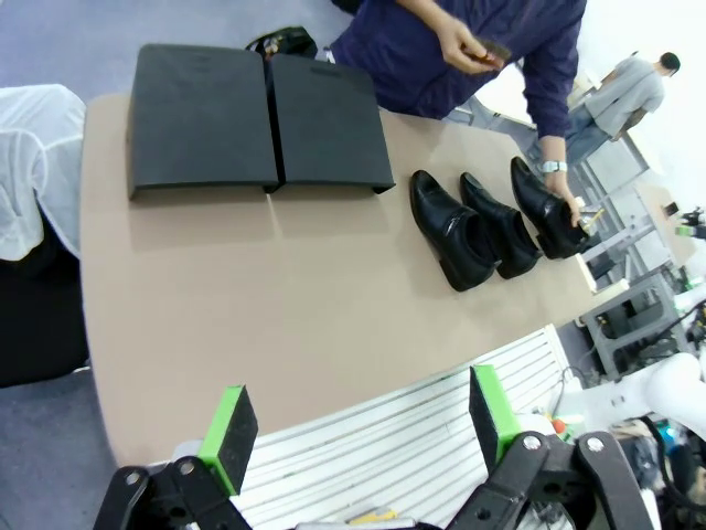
which one is more distant pixel 619,298 or the stand at 257,116

pixel 619,298

Give the 3D distance separating the stand at 257,116 and pixel 371,512. Answer in centimetres.

69.4

distance from camera to pixel 532,199, in centimetres?

91.5

